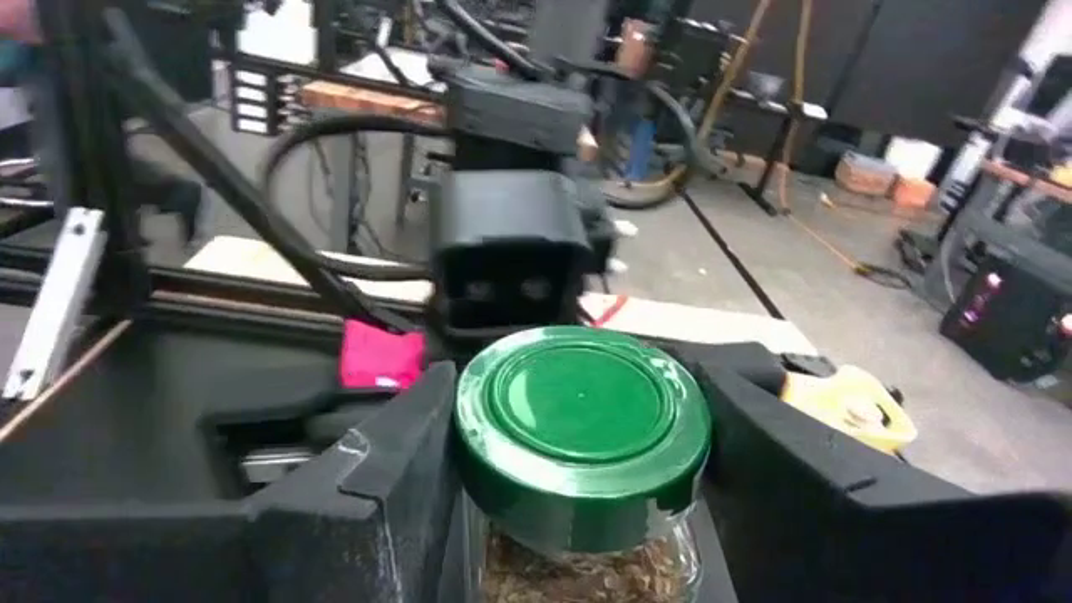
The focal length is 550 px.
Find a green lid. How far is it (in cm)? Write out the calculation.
Position in the image: (582, 419)
Opposite edges: (461, 439), (709, 439)
Apparent size = 709 − 461 = 248 px
True size ≈ 3.9 cm
Distance = focal length × true size / apparent size = 550 × 3.9 / 248 = 8.6 cm
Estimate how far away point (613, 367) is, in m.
0.095
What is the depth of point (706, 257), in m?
3.274
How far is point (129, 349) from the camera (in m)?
0.466
